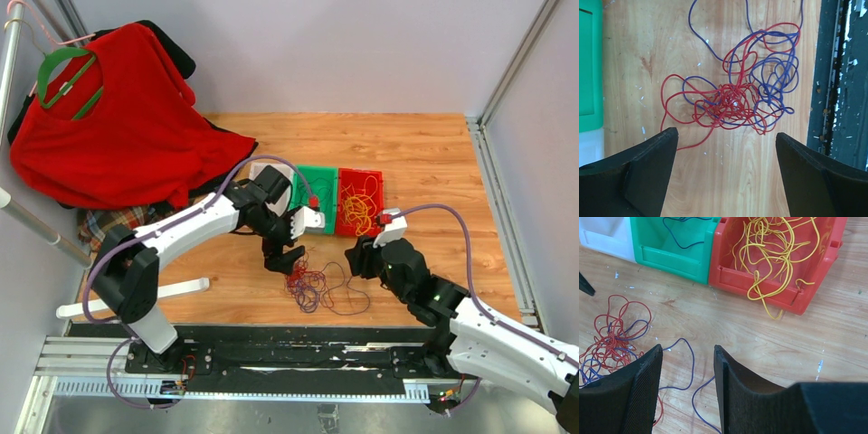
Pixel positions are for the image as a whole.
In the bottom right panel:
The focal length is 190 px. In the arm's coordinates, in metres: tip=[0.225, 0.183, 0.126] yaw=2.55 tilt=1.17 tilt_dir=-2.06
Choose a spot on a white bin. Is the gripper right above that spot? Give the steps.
White bin: pixel (604, 237)
Spot straight below the gripper: (713, 363)
Offset right in the picture ≈ -0.160 m
Offset up in the picture ≈ 0.193 m
Picture right, in the arm's axes = (cos(yaw), sin(yaw)) = (cos(2.55), sin(2.55)) = (-0.830, 0.558)
Picture up, in the arm's axes = (-sin(yaw), cos(yaw)) = (-0.558, -0.830)
Move = offset right · picture right + offset up · picture up = -0.160 · (-0.830, 0.558) + 0.193 · (-0.558, -0.830) = (0.025, -0.249) m
Target = tip + move = (0.225, 0.183) + (0.025, -0.249) = (0.250, -0.066) m
Distance to move = √(0.025² + (-0.249)²) = 0.250 m
Lined up (within 0.02 m)? 0.250 ≥ 0.02, so no
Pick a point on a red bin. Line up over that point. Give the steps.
Red bin: pixel (822, 266)
Spot straight below the gripper: (713, 363)
Offset right in the picture ≈ 0.120 m
Offset up in the picture ≈ 0.080 m
Picture right, in the arm's axes = (cos(yaw), sin(yaw)) = (cos(2.55), sin(2.55)) = (-0.830, 0.558)
Picture up, in the arm's axes = (-sin(yaw), cos(yaw)) = (-0.558, -0.830)
Move = offset right · picture right + offset up · picture up = 0.120 · (-0.830, 0.558) + 0.080 · (-0.558, -0.830) = (-0.144, 0.001) m
Target = tip + move = (0.225, 0.183) + (-0.144, 0.001) = (0.081, 0.184) m
Distance to move = √((-0.144)² + 0.001²) = 0.144 m
Lined up to begin with (within 0.02 m)? 0.144 ≥ 0.02, so no
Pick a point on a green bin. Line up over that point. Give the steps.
Green bin: pixel (679, 258)
Spot straight below the gripper: (713, 363)
Offset right in the picture ≈ -0.035 m
Offset up in the picture ≈ 0.134 m
Picture right, in the arm's axes = (cos(yaw), sin(yaw)) = (cos(2.55), sin(2.55)) = (-0.830, 0.558)
Picture up, in the arm's axes = (-sin(yaw), cos(yaw)) = (-0.558, -0.830)
Move = offset right · picture right + offset up · picture up = -0.035 · (-0.830, 0.558) + 0.134 · (-0.558, -0.830) = (-0.046, -0.131) m
Target = tip + move = (0.225, 0.183) + (-0.046, -0.131) = (0.179, 0.052) m
Distance to move = √((-0.046)² + (-0.131)²) = 0.139 m
Lined up to begin with (within 0.02 m)? 0.139 ≥ 0.02, so no
